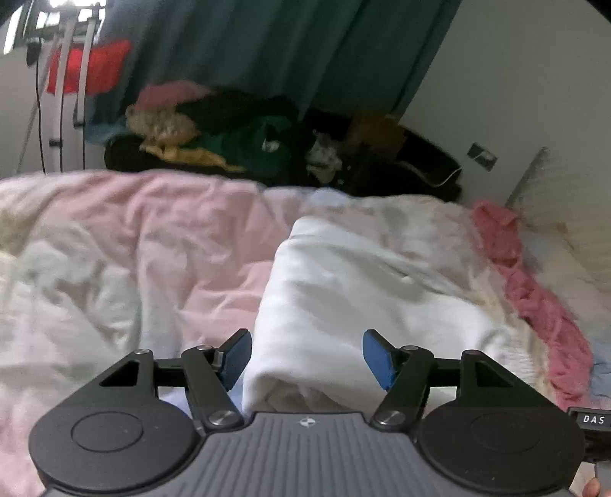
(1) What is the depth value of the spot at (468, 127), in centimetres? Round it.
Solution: roughly 120 centimetres
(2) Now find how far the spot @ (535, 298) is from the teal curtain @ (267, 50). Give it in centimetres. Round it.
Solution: roughly 140 centimetres
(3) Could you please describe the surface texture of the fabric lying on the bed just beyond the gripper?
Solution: Smooth with soft folds and creases
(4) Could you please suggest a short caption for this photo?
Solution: Open gripper facing white fabric on a bed
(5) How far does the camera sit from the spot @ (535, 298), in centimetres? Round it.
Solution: roughly 58 centimetres
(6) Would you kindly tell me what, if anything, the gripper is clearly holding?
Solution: Nothing is clearly held; its jaws are apart
